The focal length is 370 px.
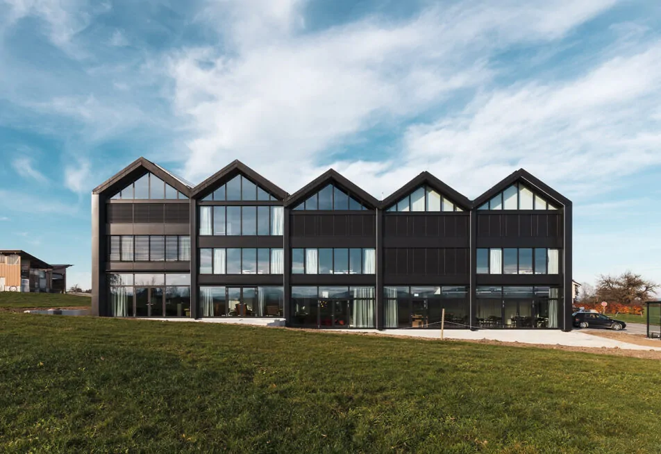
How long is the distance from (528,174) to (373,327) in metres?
15.2

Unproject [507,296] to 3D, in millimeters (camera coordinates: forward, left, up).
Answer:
(26375, -12520, -4895)

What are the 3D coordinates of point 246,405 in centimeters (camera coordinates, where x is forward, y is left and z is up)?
(710, 160, -341)

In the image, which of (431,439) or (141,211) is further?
(141,211)

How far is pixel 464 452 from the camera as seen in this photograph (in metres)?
5.91

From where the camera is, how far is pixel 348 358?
1123cm

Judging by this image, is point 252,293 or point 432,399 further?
point 252,293

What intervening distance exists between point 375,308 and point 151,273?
1639 centimetres

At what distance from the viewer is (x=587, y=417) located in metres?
7.36

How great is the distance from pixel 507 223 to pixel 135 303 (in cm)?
2725

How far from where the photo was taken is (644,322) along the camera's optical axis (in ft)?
123

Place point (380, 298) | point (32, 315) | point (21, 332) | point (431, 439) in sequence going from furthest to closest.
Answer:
point (380, 298)
point (32, 315)
point (21, 332)
point (431, 439)

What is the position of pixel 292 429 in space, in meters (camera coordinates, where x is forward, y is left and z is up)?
(6.35, 0.65, -3.45)

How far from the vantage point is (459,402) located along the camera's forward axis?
7.81 meters

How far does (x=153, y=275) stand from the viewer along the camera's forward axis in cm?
2697

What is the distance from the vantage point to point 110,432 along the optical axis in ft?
19.6

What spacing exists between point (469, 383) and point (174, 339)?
31.8 feet

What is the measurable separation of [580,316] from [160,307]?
107ft

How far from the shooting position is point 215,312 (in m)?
26.5

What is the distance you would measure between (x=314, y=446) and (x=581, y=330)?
2968 centimetres

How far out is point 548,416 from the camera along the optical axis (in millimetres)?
7309

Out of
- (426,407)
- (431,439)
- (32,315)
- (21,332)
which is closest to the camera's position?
(431,439)

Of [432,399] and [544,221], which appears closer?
[432,399]
